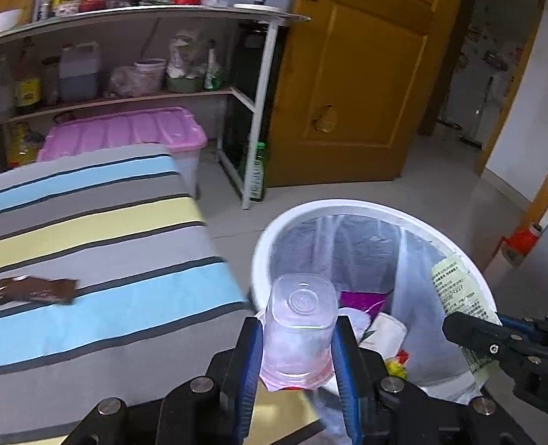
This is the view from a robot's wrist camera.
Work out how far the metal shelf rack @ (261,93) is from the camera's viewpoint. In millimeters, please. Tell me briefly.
Depth: 931 mm.
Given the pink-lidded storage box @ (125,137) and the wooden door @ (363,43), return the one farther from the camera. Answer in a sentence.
It's the wooden door.
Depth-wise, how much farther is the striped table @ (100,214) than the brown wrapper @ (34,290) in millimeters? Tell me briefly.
Estimated 96 mm.
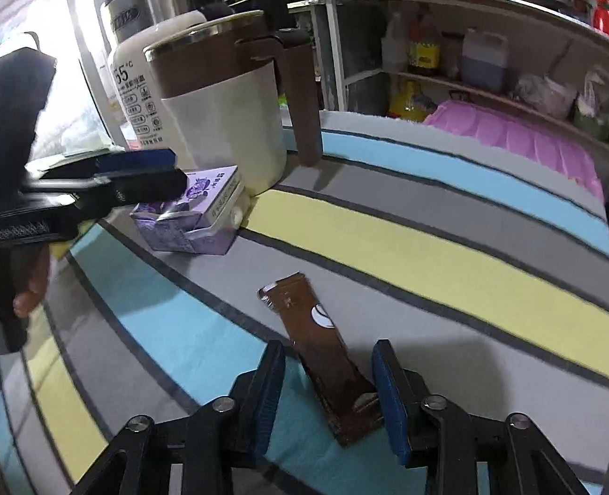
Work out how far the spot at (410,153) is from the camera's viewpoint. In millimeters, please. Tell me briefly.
Depth: 229 mm.
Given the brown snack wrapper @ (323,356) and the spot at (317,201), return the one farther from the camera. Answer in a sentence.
It's the spot at (317,201).
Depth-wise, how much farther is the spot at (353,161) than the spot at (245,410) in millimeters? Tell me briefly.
Estimated 156 mm.
